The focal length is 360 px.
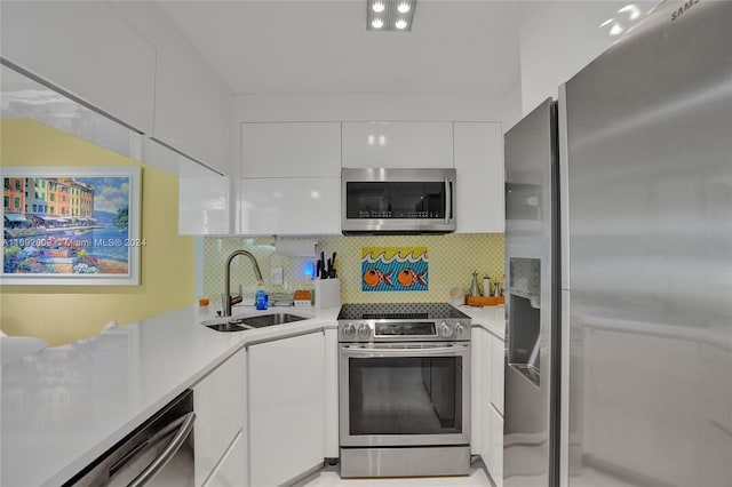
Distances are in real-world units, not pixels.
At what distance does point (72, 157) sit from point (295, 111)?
1.62 metres

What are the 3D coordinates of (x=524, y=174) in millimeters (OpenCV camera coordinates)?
(494, -216, 1138)

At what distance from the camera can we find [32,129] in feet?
8.02

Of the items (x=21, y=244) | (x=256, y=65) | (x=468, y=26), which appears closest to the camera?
(x=468, y=26)

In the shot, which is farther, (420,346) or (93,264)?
(93,264)

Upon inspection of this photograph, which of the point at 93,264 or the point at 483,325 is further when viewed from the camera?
the point at 93,264

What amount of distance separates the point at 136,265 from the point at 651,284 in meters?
3.03

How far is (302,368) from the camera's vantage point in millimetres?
2074

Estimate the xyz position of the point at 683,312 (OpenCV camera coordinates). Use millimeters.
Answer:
(508, 111, 584)

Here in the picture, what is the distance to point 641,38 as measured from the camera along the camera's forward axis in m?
0.69

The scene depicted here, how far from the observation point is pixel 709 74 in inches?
21.2

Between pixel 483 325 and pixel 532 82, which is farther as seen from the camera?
pixel 483 325

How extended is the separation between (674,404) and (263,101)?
8.44 ft

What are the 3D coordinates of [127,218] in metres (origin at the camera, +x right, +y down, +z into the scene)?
(-1.76, -0.18, 2.70)

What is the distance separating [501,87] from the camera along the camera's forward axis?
2.43 meters

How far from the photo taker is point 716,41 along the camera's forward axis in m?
0.53

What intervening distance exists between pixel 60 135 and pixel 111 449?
8.66 feet

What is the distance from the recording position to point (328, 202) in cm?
249

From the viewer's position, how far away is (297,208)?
8.16ft

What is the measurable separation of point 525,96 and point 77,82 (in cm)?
151

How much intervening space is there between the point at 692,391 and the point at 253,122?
100 inches

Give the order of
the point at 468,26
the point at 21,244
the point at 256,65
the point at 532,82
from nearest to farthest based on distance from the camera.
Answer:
1. the point at 532,82
2. the point at 468,26
3. the point at 256,65
4. the point at 21,244

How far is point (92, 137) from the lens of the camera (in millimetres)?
1403
